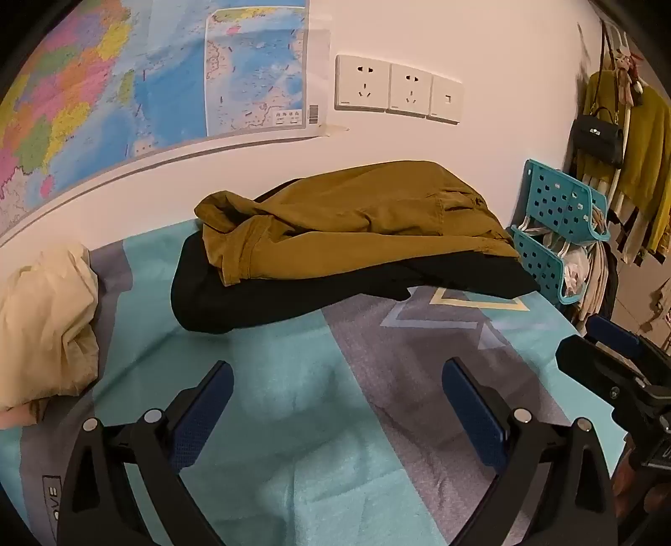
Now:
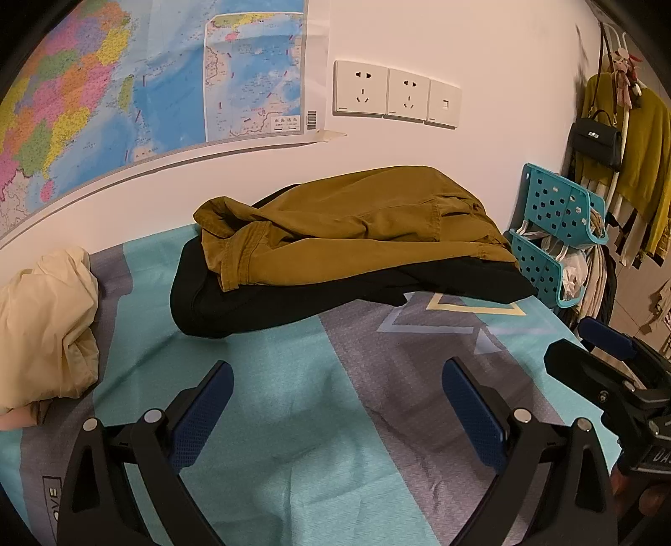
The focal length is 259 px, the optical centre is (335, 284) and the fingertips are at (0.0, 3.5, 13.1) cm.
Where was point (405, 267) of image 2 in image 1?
[408, 261]
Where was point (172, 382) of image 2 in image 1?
[172, 379]
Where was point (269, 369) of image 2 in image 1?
[272, 364]
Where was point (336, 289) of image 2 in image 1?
[338, 283]
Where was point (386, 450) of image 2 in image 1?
[390, 446]
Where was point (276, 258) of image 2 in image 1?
[278, 252]
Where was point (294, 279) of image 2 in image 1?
[296, 272]
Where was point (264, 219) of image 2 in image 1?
[266, 212]
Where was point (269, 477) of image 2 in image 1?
[272, 474]
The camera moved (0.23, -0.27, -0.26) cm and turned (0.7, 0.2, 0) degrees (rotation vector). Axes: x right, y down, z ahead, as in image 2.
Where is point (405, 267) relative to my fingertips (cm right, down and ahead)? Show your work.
Match in image 1: (408, 261)
Lens distortion: small
With the camera's turn undone = (408, 261) rotated by (-0.7, -0.2, 0) degrees = (407, 264)
Parallax in y = 264 - 267 = -3 px, too small to triangulate
Depth by eye ≈ 27.2 cm
Right of the camera ≈ 7.5 cm
Down from the camera ≈ -1.9 cm
Offset = (right, down, depth) - fingertips = (7.5, -1.9, 27.2) - (0.0, 3.5, 13.1) = (7.5, -5.4, 14.1) cm
Would closing now pinch that exact spot? no
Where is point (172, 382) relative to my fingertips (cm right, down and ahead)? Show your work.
Match in image 1: (172, 379)
Lens distortion: too large to triangulate
Depth by eye ≈ 19.1 cm
Right of the camera ≈ -15.1 cm
Down from the camera ≈ 8.9 cm
Offset = (right, down, depth) - fingertips = (-15.1, 8.9, 19.1) - (0.0, 3.5, 13.1) = (-15.1, 5.4, 6.0) cm
Would closing now pinch that exact spot? no
